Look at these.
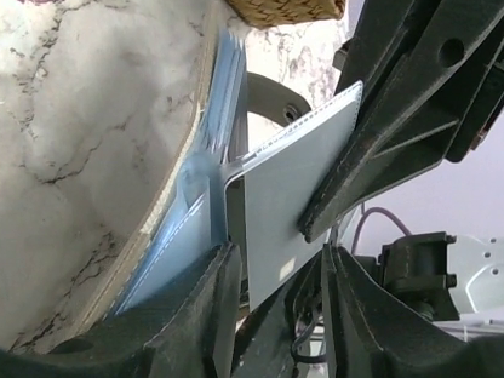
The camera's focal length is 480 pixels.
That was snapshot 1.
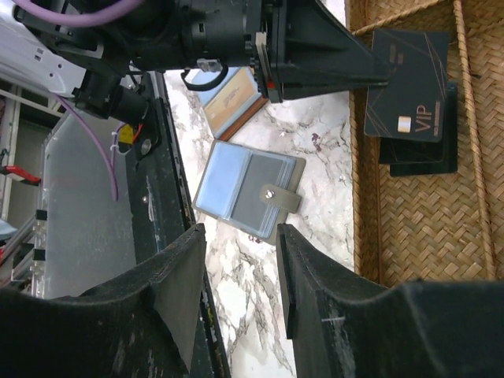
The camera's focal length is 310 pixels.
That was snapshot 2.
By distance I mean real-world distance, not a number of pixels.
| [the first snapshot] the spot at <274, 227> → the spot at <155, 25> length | 119 millimetres. |
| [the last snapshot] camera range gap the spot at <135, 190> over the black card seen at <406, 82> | 343 millimetres. |
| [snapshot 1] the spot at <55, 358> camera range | 64 millimetres. |
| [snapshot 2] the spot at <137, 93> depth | 637 millimetres. |
